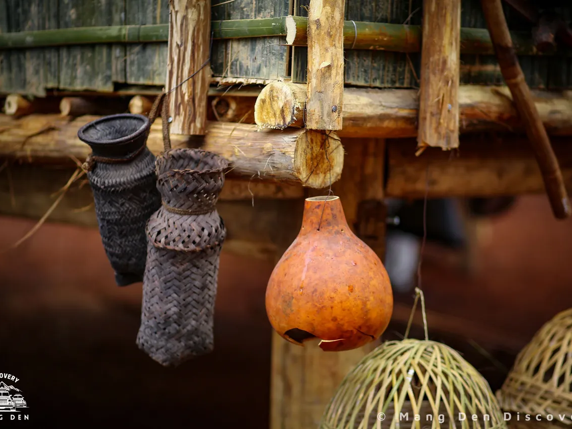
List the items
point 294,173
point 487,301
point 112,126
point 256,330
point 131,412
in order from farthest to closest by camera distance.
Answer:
point 487,301 → point 256,330 → point 131,412 → point 112,126 → point 294,173

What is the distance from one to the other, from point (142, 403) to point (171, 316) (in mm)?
2949

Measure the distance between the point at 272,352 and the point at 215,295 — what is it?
97 cm

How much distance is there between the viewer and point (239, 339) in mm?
6621

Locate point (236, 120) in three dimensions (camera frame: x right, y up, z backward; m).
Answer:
(-0.22, 0.41, -2.83)

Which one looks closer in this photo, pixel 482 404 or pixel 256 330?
pixel 482 404

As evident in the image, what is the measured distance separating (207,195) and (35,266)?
8566mm

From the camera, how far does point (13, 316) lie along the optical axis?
7.39 metres

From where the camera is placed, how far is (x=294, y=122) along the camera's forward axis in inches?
90.8

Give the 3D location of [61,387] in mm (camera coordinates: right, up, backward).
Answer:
(-1833, -1410, -5348)

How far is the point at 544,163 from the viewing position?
3207 millimetres

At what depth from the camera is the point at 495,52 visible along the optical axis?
2.89 meters

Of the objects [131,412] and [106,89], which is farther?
[131,412]

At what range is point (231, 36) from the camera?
8.59ft

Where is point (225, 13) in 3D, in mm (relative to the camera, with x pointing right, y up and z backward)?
(-249, 827, -2695)

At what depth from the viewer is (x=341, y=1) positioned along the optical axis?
7.42 feet

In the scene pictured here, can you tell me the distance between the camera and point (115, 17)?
3.26 m

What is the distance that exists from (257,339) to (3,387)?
344cm

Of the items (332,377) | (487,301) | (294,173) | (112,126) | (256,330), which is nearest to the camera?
(294,173)

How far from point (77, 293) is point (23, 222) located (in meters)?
3.21

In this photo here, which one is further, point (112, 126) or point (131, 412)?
point (131, 412)

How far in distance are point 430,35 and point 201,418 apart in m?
3.35

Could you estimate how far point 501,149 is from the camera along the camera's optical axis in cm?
369
